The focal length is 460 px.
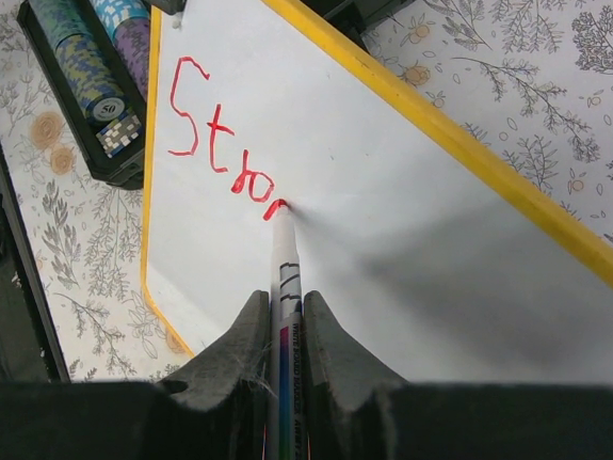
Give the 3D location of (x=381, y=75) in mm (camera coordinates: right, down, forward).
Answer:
(22, -45, 136)

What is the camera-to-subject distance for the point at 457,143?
127 mm

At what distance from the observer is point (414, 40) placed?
0.382 meters

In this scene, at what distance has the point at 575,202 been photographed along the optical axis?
1.094 feet

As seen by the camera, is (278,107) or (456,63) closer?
(278,107)

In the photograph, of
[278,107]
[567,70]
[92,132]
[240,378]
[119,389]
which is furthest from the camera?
[92,132]

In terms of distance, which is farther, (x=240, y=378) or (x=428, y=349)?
(x=428, y=349)

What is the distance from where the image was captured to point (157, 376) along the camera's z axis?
0.381 m

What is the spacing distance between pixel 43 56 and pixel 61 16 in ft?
0.129

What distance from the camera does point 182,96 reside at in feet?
0.684

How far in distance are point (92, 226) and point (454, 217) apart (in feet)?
1.228

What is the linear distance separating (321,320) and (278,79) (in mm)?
91

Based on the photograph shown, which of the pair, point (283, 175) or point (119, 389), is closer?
point (119, 389)

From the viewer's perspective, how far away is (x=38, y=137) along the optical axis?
455 mm

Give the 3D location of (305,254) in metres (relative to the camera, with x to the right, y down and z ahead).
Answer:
(-0.001, 0.011, 0.196)

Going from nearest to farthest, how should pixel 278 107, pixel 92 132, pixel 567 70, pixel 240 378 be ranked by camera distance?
pixel 240 378 < pixel 278 107 < pixel 567 70 < pixel 92 132

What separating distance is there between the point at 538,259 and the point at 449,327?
4.3 cm

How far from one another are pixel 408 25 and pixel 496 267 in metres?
0.309

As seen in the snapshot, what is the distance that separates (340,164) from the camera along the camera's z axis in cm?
16.0

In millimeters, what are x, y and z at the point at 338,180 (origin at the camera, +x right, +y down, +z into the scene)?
(11, -17, 164)

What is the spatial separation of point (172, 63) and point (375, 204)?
4.49 inches

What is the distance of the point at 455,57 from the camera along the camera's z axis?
0.372 meters

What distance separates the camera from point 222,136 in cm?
20.1
